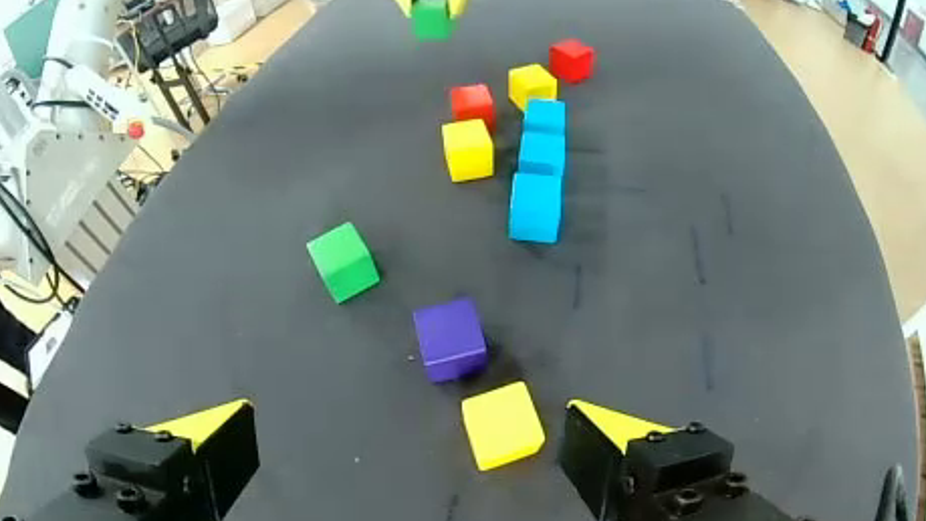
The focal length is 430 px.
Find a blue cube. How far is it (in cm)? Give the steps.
Pixel: (535, 192)
Opposite edges: (532, 240), (538, 176)
Apparent size = √((538 − 532)² + (240 − 176)²) = 64 px
Actual size ≈ 4.0 cm
Depth = focal length × actual size ÷ apparent size = 430 × 4.0 ÷ 64 = 26.9 cm
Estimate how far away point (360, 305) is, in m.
0.25
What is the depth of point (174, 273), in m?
0.29
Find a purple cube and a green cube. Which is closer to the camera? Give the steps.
Purple cube: at (448, 334), depth ≈ 20.1 cm
Green cube: at (345, 267), depth ≈ 23.5 cm
Comparison: 20.1 < 23.5
Closer to the camera: purple cube
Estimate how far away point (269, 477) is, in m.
0.20
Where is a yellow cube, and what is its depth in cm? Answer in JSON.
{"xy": [503, 425], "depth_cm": 17.1}
